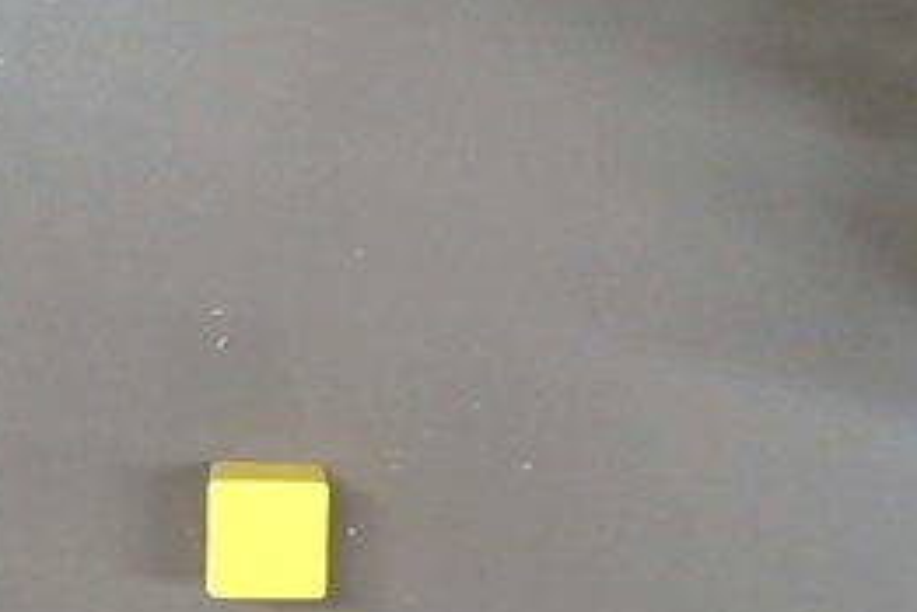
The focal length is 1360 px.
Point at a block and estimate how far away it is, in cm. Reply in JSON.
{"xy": [260, 529], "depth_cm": 55.6}
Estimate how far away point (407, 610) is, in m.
0.614
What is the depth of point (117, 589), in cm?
60.9
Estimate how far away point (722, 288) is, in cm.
60.7
